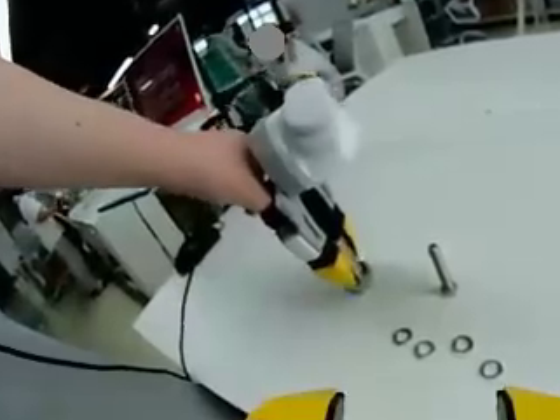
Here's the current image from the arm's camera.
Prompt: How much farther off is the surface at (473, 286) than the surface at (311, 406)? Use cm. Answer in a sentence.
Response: Taking the surface at (311, 406) as the reference, the surface at (473, 286) is farther away by 20.8 cm.

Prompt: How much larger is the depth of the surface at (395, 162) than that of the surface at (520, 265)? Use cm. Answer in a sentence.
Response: The camera's distance to the surface at (395, 162) is greater than its distance to the surface at (520, 265) by 28.9 cm.

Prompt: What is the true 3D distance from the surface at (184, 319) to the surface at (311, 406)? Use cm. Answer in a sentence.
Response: distance from the surface at (184, 319) to the surface at (311, 406) is roughly 49.4 cm

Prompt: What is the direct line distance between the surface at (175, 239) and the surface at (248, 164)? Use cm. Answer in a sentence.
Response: The surface at (175, 239) and the surface at (248, 164) are 205.6 cm apart.

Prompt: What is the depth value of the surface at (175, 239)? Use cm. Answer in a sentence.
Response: The estimated depth of the surface at (175, 239) from the camera is 224.7 cm.

